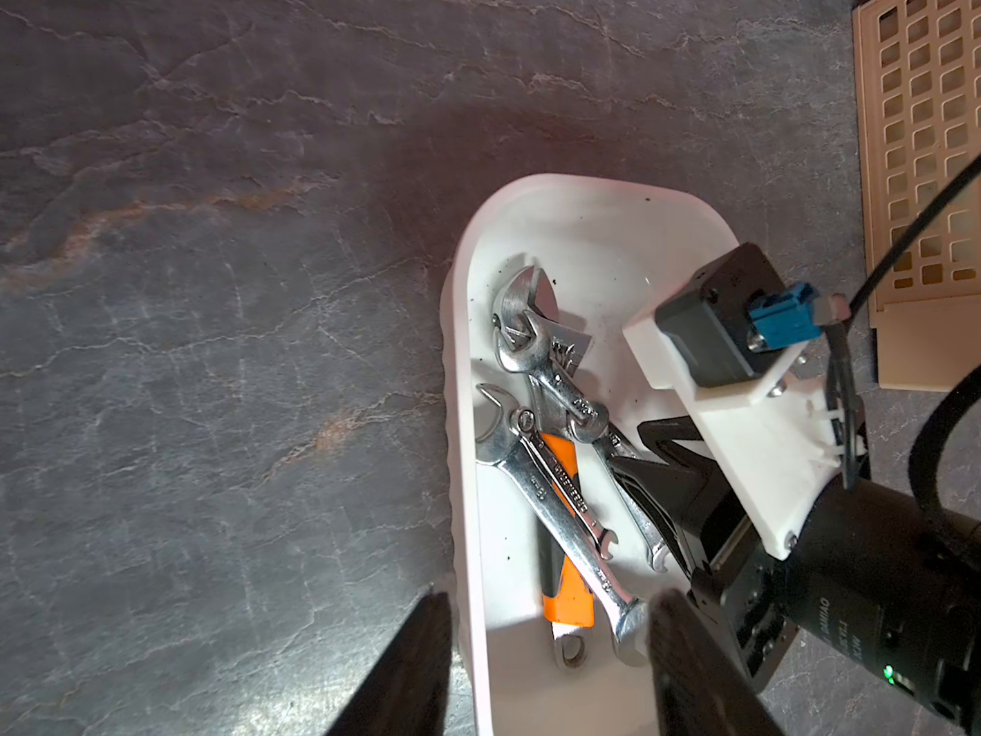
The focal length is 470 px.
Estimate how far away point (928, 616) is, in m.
0.14
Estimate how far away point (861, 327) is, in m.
0.41
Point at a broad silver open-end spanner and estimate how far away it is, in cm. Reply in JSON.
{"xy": [503, 452], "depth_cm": 22.9}
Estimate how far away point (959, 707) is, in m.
0.14
